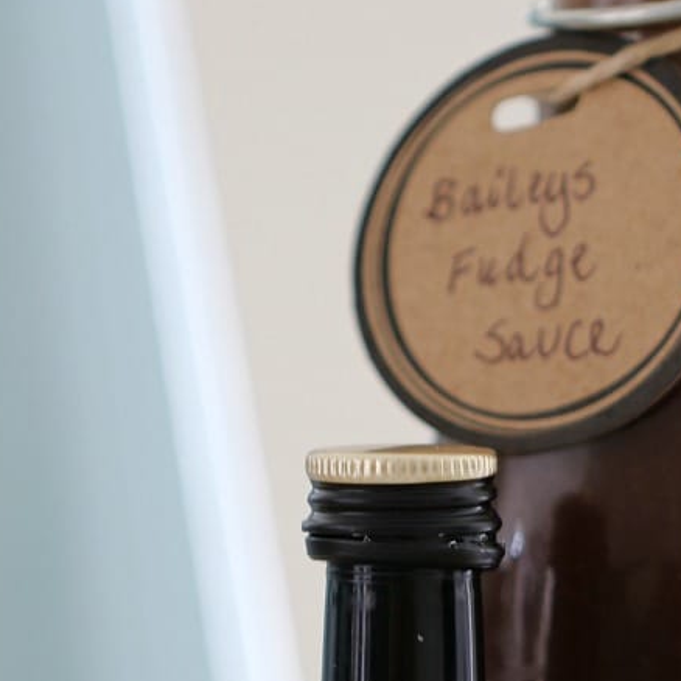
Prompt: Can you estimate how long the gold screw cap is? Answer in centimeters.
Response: approx. 2.2 centimeters

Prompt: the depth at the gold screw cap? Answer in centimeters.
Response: approx. 45.5 centimeters

